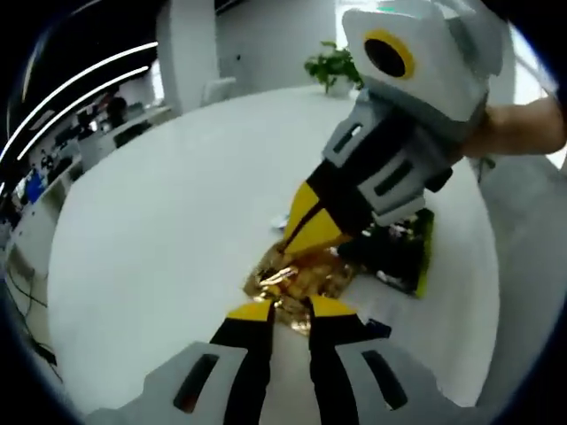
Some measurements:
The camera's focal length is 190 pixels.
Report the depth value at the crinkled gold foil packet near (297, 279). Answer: Depth: 0.133 meters.
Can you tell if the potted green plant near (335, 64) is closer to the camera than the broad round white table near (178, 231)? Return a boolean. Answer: false
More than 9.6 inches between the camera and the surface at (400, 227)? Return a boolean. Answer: false
